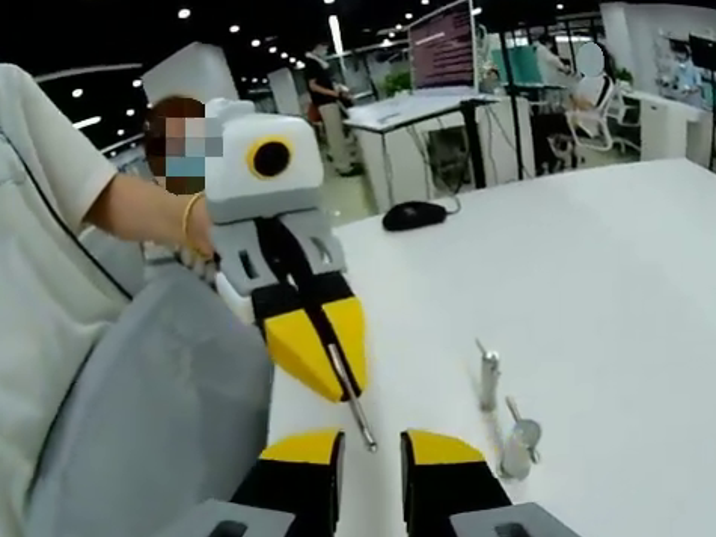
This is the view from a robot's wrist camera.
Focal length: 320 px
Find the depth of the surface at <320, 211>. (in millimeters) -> 214 millimeters
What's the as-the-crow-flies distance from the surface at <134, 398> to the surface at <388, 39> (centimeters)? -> 589.6 centimeters
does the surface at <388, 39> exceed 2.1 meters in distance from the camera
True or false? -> true
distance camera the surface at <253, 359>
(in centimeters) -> 34.3 centimeters
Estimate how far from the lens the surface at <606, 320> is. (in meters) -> 0.258 meters
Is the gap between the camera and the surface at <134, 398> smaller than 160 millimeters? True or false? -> false
